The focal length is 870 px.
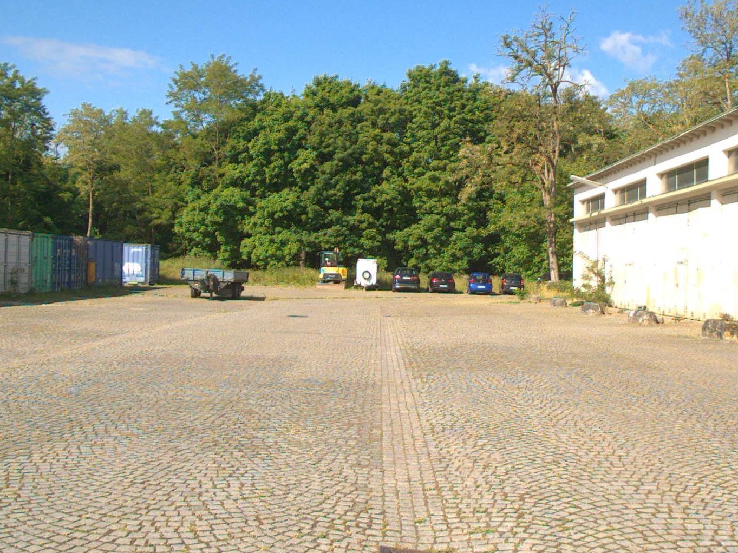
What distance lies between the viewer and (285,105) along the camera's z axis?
7456 centimetres

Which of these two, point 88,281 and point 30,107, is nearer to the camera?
point 88,281

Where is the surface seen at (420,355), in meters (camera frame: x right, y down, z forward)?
(0.96, 1.38, 16.06)

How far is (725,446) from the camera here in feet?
24.6

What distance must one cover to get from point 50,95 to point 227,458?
7018 centimetres

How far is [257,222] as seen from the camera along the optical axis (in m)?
71.7

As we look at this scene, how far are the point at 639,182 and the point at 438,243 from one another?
43049 millimetres

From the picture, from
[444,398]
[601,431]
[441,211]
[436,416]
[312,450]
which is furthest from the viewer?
[441,211]

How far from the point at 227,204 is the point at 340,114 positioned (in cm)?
1255

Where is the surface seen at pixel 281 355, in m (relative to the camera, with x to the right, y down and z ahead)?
(-1.53, 1.31, 15.33)

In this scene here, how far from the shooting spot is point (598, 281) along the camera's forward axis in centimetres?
3703

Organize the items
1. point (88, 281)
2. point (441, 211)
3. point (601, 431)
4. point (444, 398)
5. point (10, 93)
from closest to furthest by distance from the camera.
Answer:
point (601, 431) → point (444, 398) → point (88, 281) → point (10, 93) → point (441, 211)

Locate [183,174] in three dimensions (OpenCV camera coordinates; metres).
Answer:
(-16.54, -8.67, 78.53)

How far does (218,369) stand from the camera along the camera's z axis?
13024mm

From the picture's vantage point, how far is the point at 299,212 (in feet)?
233

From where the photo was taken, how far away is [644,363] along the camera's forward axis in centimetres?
1407

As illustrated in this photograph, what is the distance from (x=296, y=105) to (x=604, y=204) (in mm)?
41679

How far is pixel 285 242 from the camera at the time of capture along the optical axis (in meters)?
71.9

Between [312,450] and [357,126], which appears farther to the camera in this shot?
[357,126]

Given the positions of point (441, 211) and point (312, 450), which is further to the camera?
point (441, 211)

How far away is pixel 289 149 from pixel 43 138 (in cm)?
2032

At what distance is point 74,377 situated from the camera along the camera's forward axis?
471 inches

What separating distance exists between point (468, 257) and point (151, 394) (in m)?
62.9
